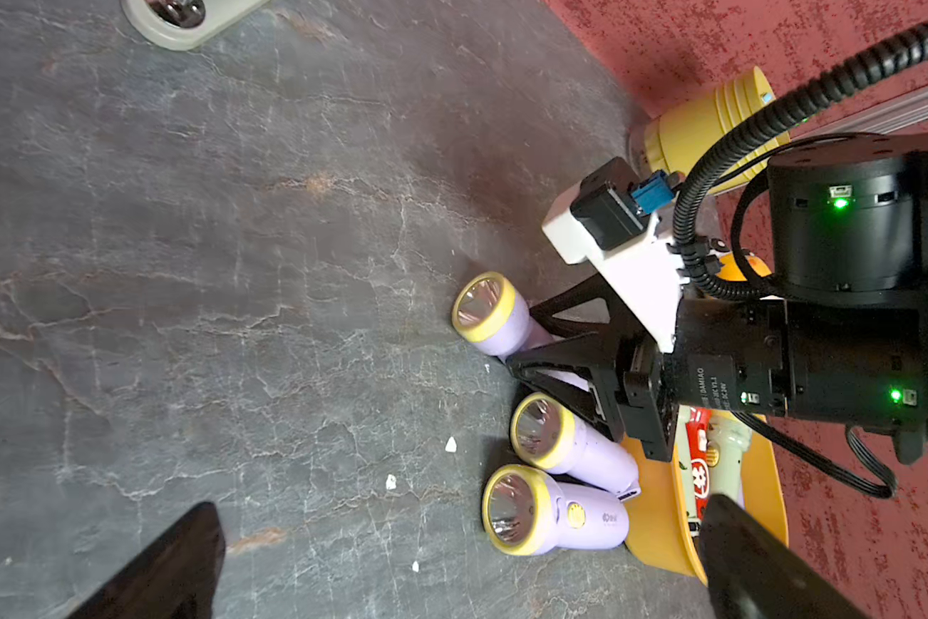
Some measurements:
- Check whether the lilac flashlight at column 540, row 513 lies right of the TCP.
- yes
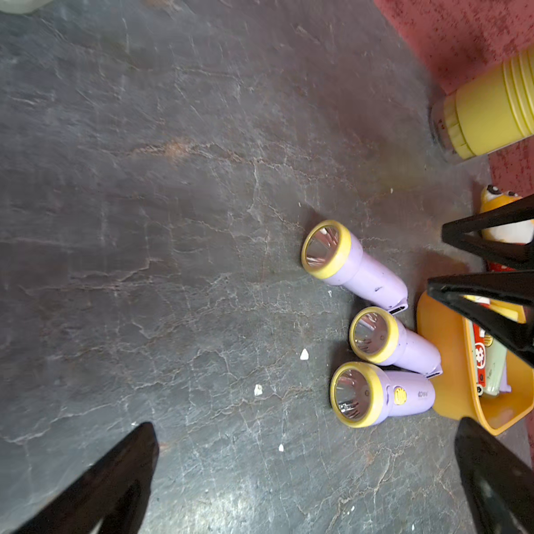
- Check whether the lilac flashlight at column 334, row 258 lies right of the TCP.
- yes
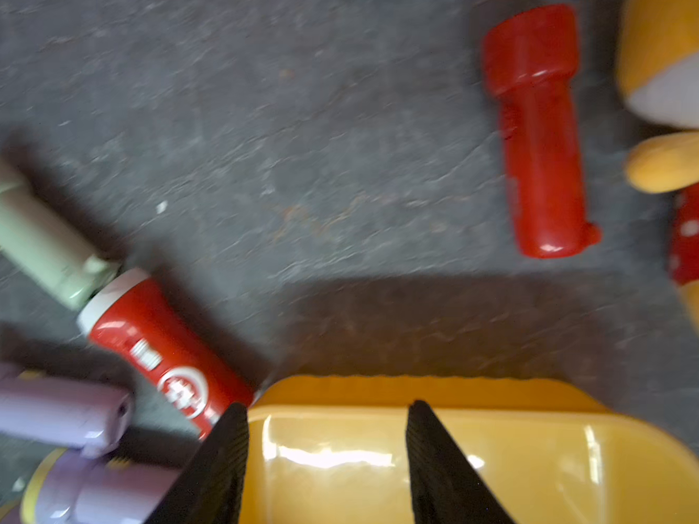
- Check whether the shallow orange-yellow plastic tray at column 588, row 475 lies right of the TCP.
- yes
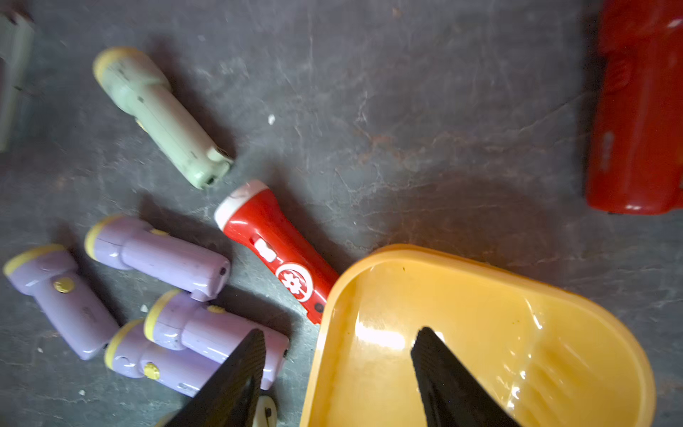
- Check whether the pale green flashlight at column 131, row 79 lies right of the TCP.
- no
